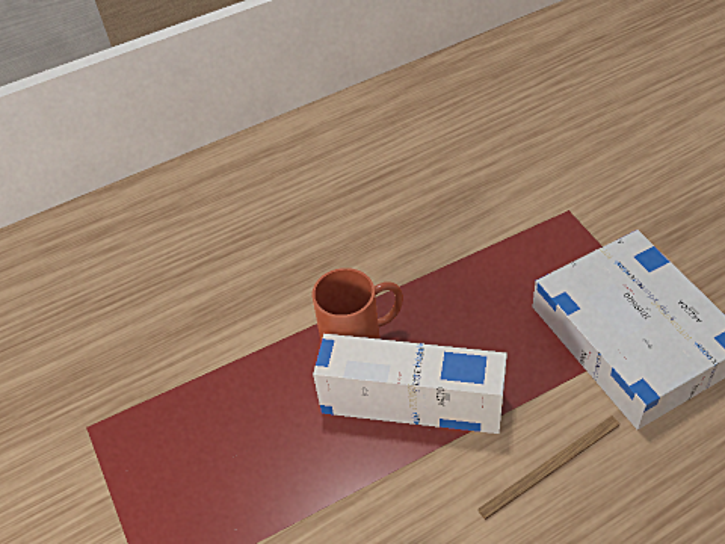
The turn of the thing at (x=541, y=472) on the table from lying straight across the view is 33 deg.
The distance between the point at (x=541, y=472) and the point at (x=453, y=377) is 0.142 metres.
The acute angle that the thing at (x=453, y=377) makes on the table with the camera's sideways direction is 11 deg.
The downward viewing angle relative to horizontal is 50 deg.
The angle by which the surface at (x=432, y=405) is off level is 90 deg.
